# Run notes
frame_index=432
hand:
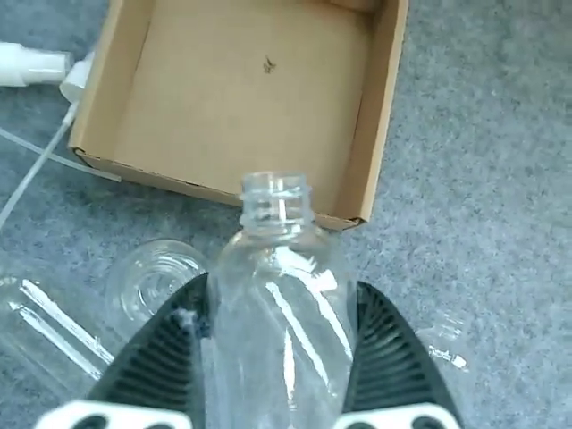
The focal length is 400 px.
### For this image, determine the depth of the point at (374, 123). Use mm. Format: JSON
{"value_mm": 229}

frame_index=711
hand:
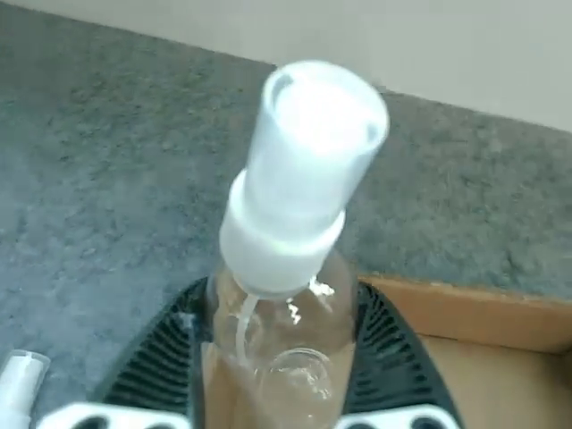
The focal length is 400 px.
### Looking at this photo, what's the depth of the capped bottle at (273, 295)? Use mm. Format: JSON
{"value_mm": 95}

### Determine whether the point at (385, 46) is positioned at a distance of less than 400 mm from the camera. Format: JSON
{"value": true}

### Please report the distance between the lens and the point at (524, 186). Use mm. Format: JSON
{"value_mm": 244}

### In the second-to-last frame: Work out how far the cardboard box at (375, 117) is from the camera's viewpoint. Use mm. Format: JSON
{"value_mm": 228}

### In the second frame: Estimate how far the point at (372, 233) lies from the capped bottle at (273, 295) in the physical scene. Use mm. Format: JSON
{"value_mm": 143}

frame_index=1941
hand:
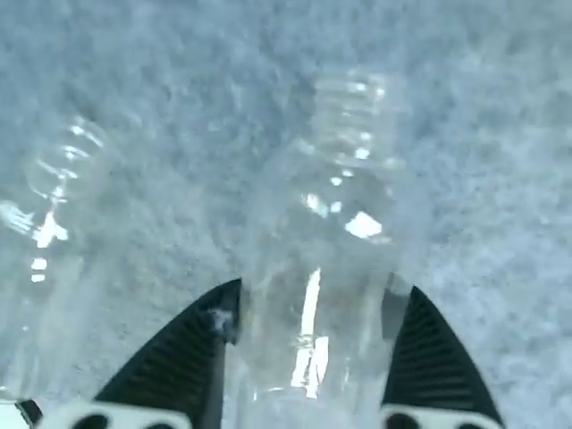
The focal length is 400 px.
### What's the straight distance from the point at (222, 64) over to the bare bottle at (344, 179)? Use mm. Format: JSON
{"value_mm": 43}

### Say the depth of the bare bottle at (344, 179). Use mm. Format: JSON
{"value_mm": 106}

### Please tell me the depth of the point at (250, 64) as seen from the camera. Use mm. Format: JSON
{"value_mm": 101}

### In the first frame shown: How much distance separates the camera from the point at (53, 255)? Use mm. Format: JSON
{"value_mm": 222}

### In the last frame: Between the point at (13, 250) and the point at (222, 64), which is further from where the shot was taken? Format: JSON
{"value": "point at (13, 250)"}

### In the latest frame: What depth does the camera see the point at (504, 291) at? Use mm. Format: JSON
{"value_mm": 116}

